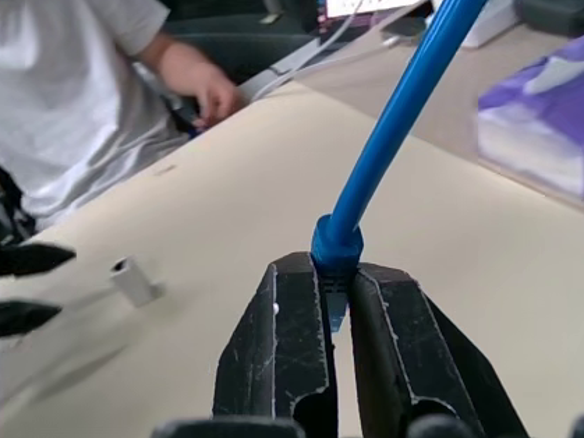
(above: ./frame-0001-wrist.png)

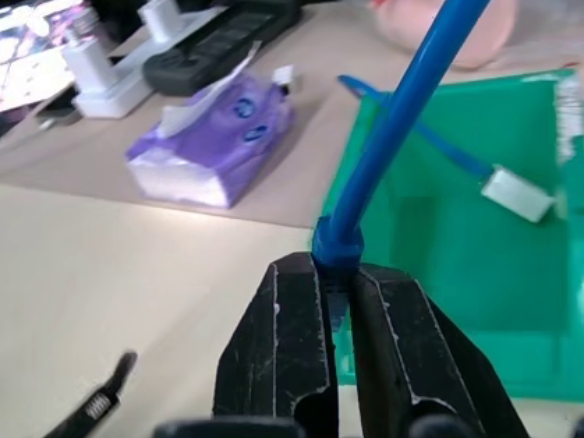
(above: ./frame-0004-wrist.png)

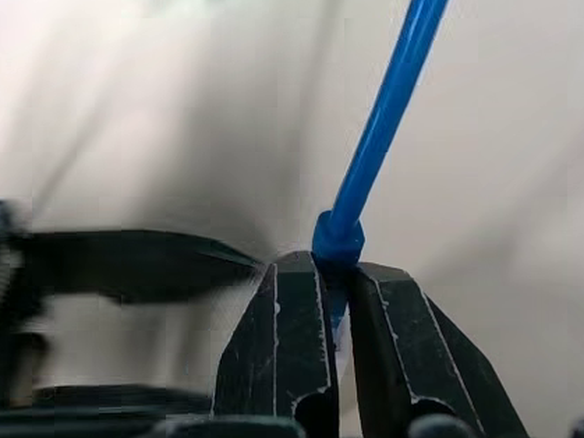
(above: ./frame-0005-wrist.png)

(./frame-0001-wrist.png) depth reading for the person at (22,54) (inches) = 35
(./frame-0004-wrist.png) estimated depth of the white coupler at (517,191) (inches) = 12
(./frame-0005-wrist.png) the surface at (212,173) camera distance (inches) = 8
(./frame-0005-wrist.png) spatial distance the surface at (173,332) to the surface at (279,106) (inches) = 3
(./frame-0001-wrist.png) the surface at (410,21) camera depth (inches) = 27
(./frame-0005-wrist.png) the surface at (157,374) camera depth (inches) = 7
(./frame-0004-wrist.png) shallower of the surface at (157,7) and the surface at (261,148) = surface at (261,148)
